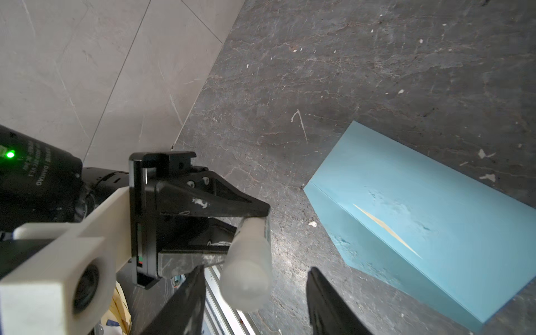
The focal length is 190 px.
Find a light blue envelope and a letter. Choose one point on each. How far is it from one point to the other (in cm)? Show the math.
Light blue envelope: pixel (420, 226), depth ≈ 22.1 cm
Letter: pixel (385, 229), depth ≈ 24.0 cm
Offset across the image ≈ 2.9 cm
Depth offset = 24.0 − 22.1 = 1.9 cm
Distance = √(offset across the image² + depth offset²) = √(2.9² + 1.9²) = 3.5 cm
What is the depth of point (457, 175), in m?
0.212
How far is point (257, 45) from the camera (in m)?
0.461
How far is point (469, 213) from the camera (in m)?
0.201
